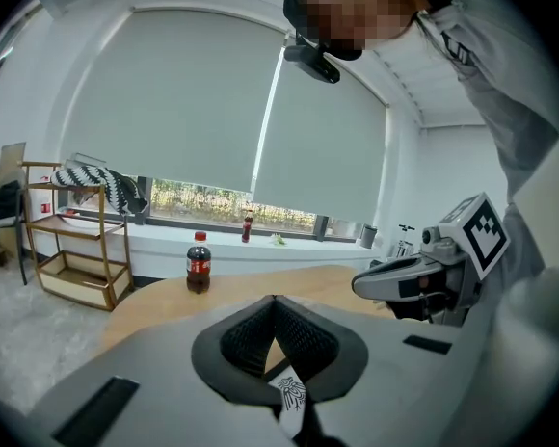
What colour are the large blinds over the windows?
Pale grey-green
What's the camera's distance to the point at column 199, row 263?
approximately 31.4 centimetres
how far is the point at column 199, row 263 from point column 361, row 229 in real life
approximately 228.1 centimetres
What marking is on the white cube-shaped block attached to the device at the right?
It has a black square with a white pixel-like pattern inside, like a tracking marker.
I'd like the distance from the camera to point column 361, row 229.
approximately 207.1 centimetres
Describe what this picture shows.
A wide-angle view from a gripper looks across a table in a bright room with large windows, where a bottle of dark drink stands and a person leans in with another gripper device at the right.
